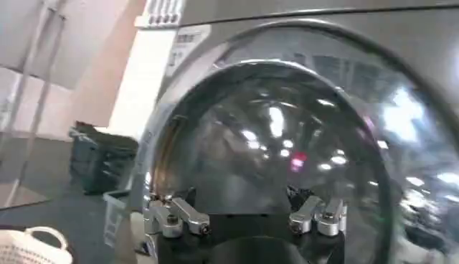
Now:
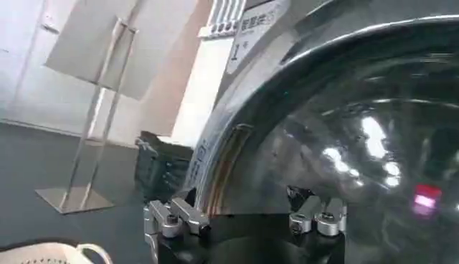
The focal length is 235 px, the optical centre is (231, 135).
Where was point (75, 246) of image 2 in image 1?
[23, 230]
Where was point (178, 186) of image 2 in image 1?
[120, 175]
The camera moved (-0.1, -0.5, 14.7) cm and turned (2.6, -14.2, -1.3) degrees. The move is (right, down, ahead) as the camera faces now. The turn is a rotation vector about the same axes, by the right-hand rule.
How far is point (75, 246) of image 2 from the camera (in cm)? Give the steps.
Same point in image 1: (23, 230)
Lens distortion: small
With the camera's turn undone = (23, 230) rotated by (-2.6, 14.2, 1.3) degrees = (105, 223)
Shift in x = 105 - 75 = 30 px
Pixels from centre = 105 - 231 = -126 px
Depth = (focal length × move right - pixels from centre × move ahead) / shift = (235 × (-0.1) - (-126) × 14.7) / 30 = (-23.5 - (-1852.2)) / 30 = 1828.7 / 30 = 61.0 cm
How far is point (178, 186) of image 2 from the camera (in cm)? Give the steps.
Same point in image 1: (120, 175)
Lens distortion: small
With the camera's turn undone = (120, 175) rotated by (-2.6, 14.2, 1.3) degrees = (183, 181)
Shift in x = 183 - 178 = 5 px, too small to triangulate
Depth by eye ≈ 164.5 cm
